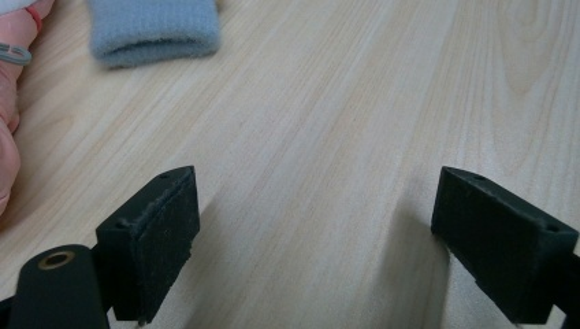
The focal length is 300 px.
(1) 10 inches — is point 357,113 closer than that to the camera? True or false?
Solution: True.
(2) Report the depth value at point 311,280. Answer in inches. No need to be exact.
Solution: About 4 inches.
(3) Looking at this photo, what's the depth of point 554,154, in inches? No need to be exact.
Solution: About 5 inches.
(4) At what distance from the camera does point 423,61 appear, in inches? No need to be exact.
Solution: About 6 inches.
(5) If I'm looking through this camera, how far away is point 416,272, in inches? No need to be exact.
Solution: About 4 inches.
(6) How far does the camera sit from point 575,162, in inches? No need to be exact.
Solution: About 5 inches.
